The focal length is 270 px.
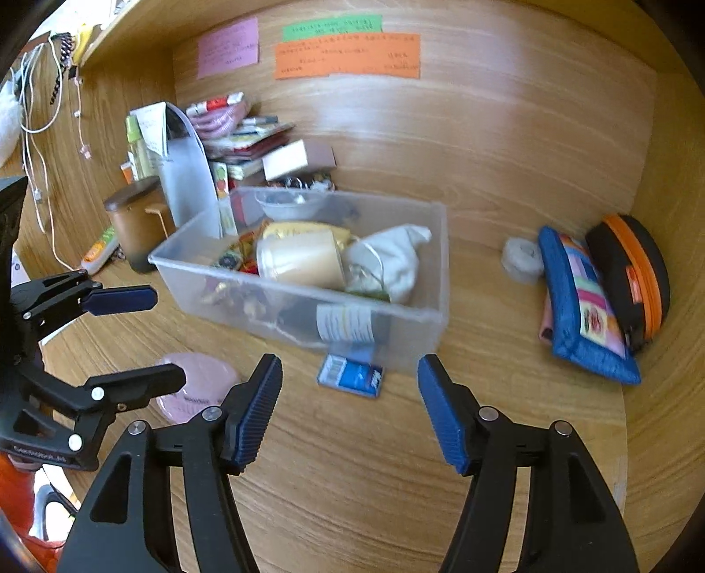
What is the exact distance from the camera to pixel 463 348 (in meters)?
0.226

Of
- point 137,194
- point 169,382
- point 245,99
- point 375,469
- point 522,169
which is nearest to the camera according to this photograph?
point 169,382

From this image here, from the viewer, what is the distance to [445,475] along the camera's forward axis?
145mm

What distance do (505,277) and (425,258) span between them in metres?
0.135

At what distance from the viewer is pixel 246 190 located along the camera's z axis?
1.025ft

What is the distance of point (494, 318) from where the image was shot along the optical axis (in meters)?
0.250

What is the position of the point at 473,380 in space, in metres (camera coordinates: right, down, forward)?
(0.104, 0.072, 0.201)

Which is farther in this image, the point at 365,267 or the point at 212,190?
the point at 212,190

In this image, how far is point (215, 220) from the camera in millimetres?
289

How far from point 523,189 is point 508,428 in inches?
12.68

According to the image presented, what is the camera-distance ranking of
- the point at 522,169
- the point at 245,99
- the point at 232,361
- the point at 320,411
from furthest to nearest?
the point at 245,99 > the point at 522,169 > the point at 232,361 > the point at 320,411

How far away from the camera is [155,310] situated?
0.256 m

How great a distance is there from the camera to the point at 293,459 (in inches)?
6.19

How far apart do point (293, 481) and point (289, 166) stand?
0.331m

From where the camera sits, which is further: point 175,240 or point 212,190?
point 212,190

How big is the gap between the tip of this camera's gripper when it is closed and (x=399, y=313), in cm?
4.7

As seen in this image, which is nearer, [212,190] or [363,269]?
[363,269]

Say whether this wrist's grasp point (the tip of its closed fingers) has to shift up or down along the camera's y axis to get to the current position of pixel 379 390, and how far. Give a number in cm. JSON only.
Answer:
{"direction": "down", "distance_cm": 3.6}

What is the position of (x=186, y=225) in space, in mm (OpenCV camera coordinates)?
(-172, -72, 246)

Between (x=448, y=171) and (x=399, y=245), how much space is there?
0.537 feet

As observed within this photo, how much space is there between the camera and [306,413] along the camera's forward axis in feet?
0.604

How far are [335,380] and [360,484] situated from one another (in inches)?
3.17

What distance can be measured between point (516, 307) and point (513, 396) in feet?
0.371

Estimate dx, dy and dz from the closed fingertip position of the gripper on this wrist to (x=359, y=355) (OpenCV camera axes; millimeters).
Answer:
(7, 12, 77)

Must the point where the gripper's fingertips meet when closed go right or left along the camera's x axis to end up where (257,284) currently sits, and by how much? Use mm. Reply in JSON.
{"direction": "left", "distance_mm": 63}

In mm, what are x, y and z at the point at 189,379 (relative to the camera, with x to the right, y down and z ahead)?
(-96, 52, 139)

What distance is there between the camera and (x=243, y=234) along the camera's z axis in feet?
1.049
